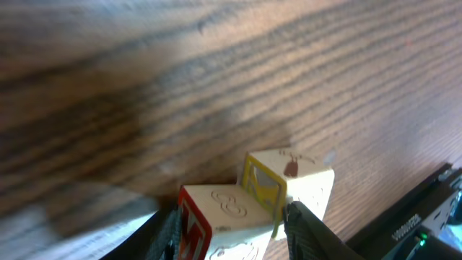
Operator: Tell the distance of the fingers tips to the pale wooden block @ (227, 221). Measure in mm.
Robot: I'd put it at 7 mm.
